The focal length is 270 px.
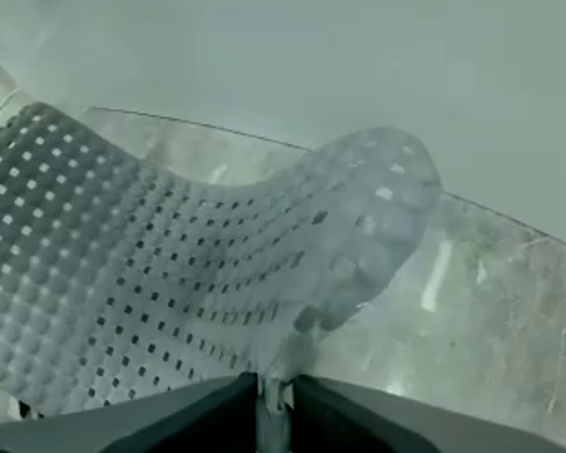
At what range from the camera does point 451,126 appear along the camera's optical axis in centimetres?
25.0

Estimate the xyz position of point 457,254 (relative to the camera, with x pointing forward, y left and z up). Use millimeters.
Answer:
(291, -204, -31)

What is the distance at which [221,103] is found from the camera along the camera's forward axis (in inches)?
15.18

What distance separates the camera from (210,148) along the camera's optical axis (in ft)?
1.44

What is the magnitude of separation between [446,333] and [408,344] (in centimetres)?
4.4

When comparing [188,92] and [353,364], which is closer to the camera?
[353,364]

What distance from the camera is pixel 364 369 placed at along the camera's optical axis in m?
0.26

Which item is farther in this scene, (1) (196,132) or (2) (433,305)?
(1) (196,132)

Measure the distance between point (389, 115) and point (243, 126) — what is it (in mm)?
222

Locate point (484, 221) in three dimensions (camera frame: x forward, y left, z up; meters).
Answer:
(0.300, -0.250, 0.008)

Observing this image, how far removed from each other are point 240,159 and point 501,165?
345 millimetres

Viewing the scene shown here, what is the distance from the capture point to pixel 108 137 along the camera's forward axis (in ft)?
1.72

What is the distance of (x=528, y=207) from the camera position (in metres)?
0.27

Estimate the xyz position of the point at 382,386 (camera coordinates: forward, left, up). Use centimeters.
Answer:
(25.3, -10.5, -16.6)

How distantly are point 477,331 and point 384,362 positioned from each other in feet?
0.36

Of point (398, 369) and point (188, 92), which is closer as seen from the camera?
point (398, 369)

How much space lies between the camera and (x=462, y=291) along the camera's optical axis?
273 millimetres

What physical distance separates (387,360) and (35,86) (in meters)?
1.04

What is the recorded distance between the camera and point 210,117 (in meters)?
0.43

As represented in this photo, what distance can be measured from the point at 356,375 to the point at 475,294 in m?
0.16

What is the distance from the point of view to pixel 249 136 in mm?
428
